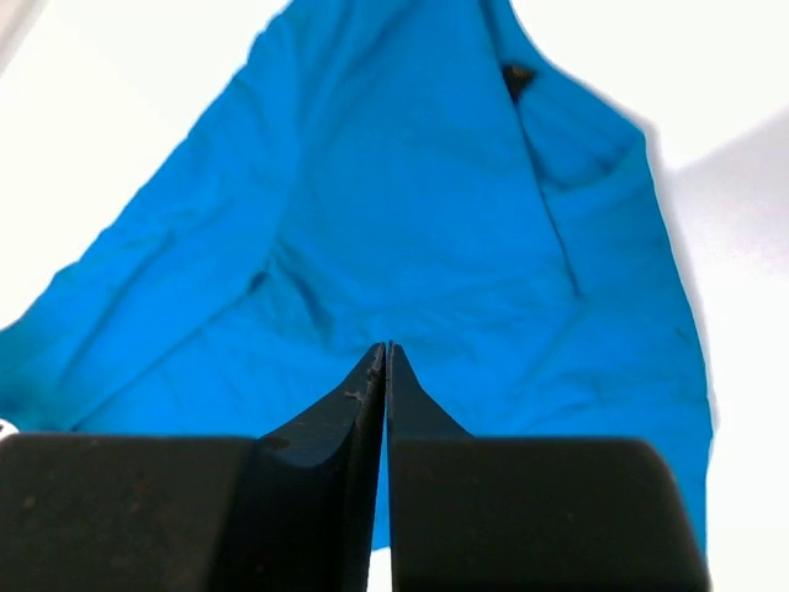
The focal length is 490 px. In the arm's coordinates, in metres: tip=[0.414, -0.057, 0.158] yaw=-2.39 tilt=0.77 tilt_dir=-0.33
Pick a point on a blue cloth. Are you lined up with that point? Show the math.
Blue cloth: at (363, 196)
Where the gripper would land if it went straight down: (500, 281)
Offset right in the image ~ -0.084 m
Offset up in the image ~ 0.046 m
Image right, in the arm's axes = (cos(yaw), sin(yaw)) = (cos(-2.39), sin(-2.39)) = (-0.731, -0.683)
Image up, in the arm's axes = (-sin(yaw), cos(yaw)) = (0.683, -0.731)
Move = offset right * image right + offset up * image up = -0.084 * (-0.731, -0.683) + 0.046 * (0.683, -0.731) = (0.093, 0.024) m
Goal = tip + move = (0.414, -0.057) + (0.093, 0.024) = (0.507, -0.033) m
Length of the move = sqrt(0.093**2 + 0.024**2) = 0.096 m
Lined up (within 0.02 m)? 0.096 >= 0.02, so no
